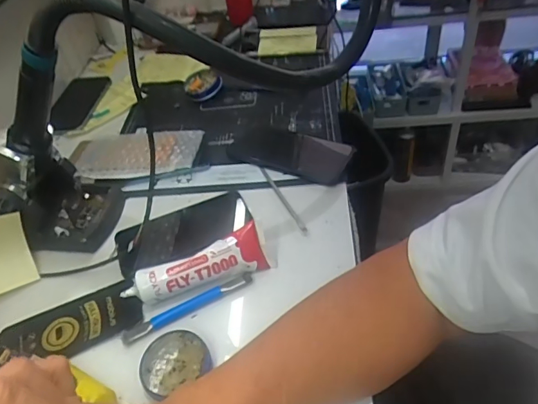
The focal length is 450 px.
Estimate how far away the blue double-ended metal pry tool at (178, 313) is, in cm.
45.3
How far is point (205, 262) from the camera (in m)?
0.446
